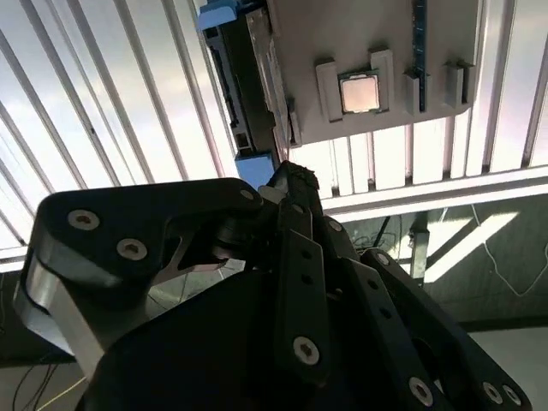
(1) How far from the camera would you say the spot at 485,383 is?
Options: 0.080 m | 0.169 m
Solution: 0.080 m
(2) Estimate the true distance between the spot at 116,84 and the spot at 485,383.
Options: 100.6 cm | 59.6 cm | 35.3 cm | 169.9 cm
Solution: 35.3 cm
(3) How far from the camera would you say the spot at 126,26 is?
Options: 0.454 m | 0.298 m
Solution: 0.298 m
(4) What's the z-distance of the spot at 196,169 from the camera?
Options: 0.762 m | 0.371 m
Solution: 0.371 m
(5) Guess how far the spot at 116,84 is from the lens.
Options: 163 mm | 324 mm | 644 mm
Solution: 324 mm
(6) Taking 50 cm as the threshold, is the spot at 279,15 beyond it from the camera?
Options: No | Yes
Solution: No
